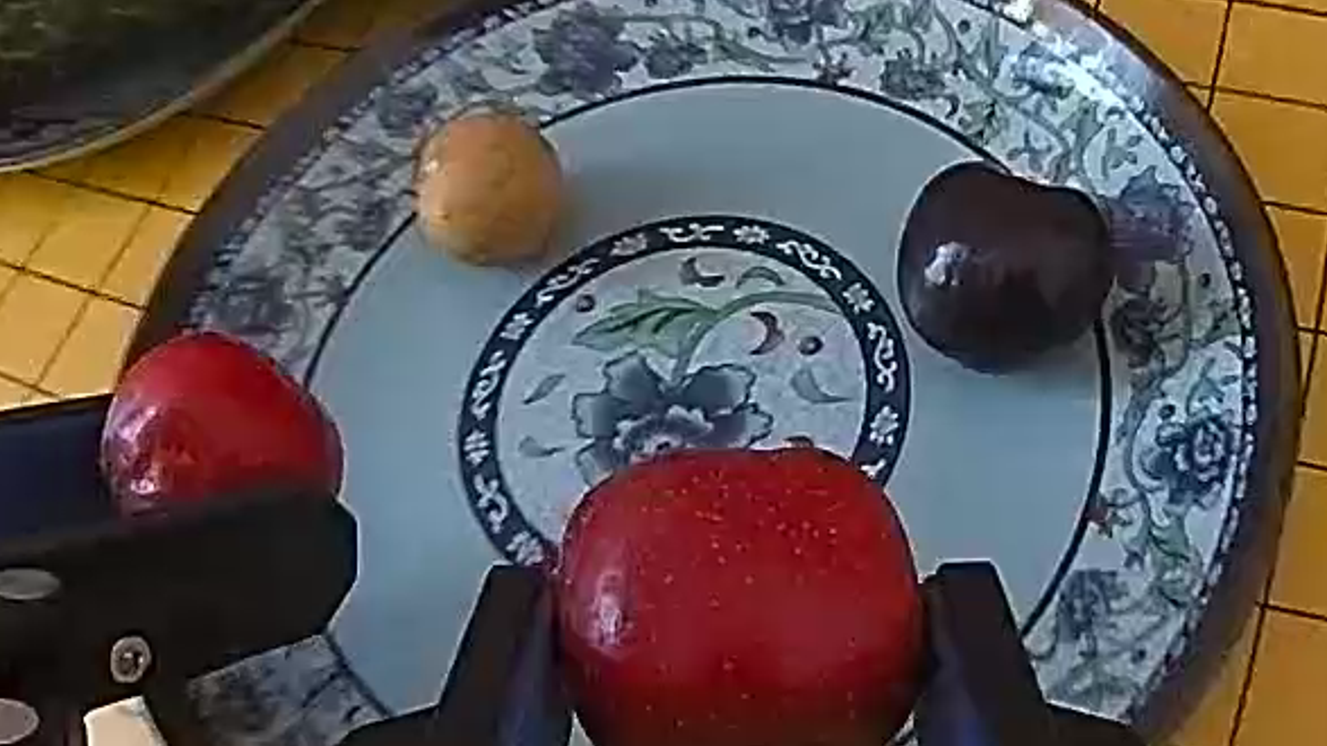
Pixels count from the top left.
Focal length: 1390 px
If a horizontal line swept up the image from its bottom edge, which would it touch first, the smaller red fruit at pixel [200, 419] or the small tan round fruit at pixel [489, 172]?
the smaller red fruit
When the wrist drifts left in the image from above the smaller red fruit at pixel [200, 419], is it going away from or toward the small tan round fruit at pixel [489, 172]?
away from
Split the photo with one vertical cut so the smaller red fruit at pixel [200, 419] and the small tan round fruit at pixel [489, 172] land in different parts: is the small tan round fruit at pixel [489, 172] in the right or left part?
right
